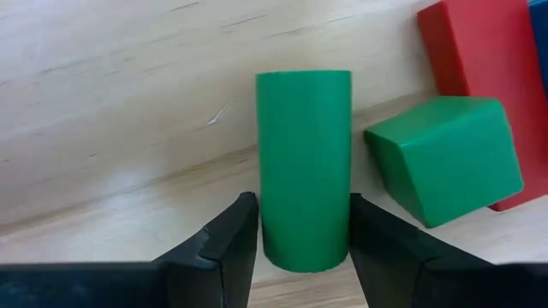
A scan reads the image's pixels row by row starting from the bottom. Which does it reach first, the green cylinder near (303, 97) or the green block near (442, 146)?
The green block.

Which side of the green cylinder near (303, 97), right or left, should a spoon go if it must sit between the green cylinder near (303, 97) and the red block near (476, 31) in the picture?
Right.

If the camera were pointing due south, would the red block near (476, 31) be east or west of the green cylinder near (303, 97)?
West.

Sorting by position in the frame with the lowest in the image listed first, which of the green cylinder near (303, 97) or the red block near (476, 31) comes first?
The green cylinder.

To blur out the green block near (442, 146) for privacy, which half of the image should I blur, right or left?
Right.

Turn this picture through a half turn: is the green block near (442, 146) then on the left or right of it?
Left.

